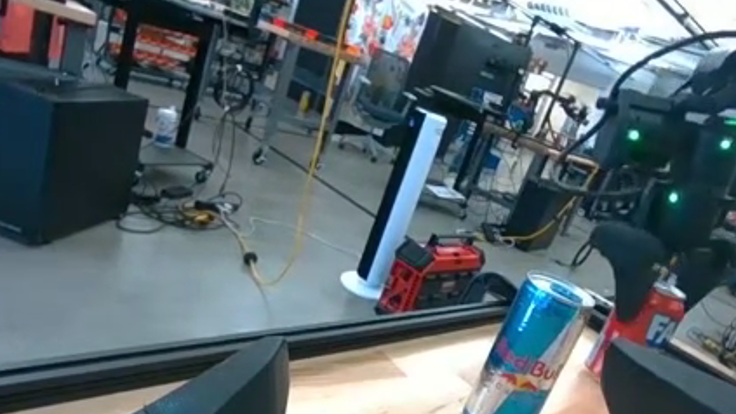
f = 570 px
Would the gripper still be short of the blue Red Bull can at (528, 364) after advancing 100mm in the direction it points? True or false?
true
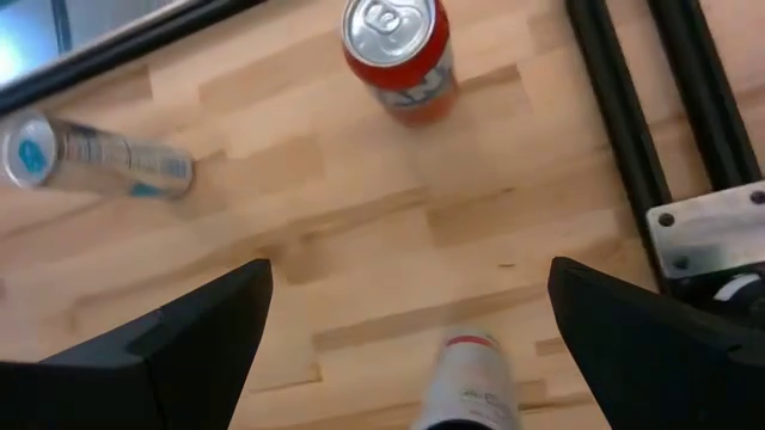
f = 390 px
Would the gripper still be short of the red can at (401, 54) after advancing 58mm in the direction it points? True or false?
true
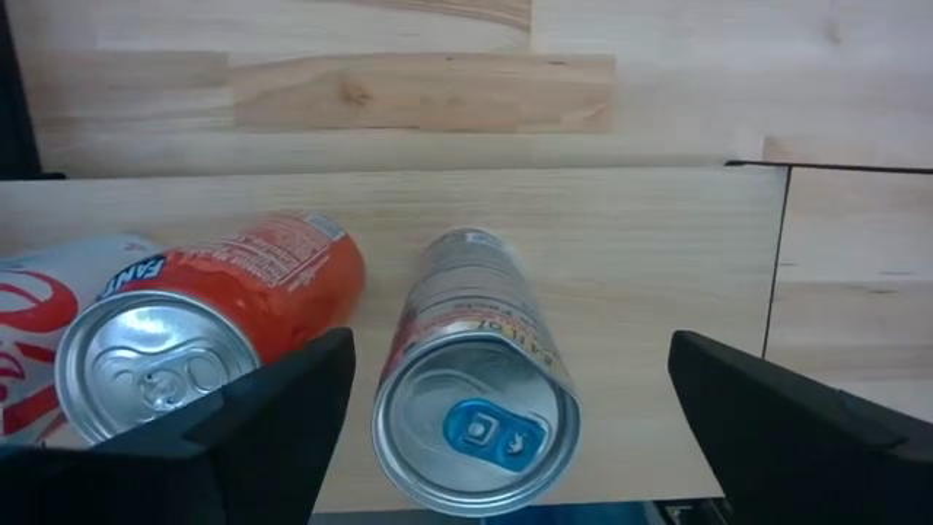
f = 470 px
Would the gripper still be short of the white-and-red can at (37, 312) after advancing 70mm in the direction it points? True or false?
false
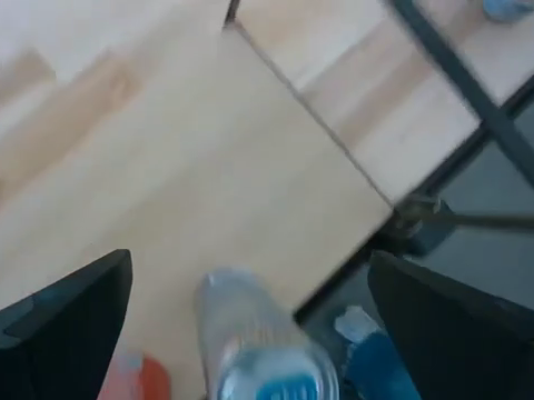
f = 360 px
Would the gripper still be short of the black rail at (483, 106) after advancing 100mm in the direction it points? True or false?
false
